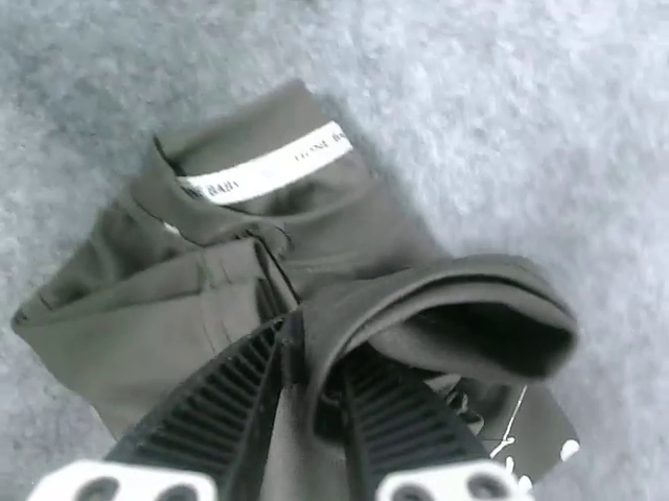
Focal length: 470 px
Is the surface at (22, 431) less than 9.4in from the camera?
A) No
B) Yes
B) Yes
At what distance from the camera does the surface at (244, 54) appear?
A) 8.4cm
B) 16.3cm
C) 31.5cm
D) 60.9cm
B) 16.3cm
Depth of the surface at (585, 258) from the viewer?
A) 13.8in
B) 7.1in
B) 7.1in
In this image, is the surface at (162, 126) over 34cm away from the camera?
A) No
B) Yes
A) No
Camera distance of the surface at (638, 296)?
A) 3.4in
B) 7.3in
B) 7.3in
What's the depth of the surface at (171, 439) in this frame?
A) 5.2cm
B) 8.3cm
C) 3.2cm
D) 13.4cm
B) 8.3cm
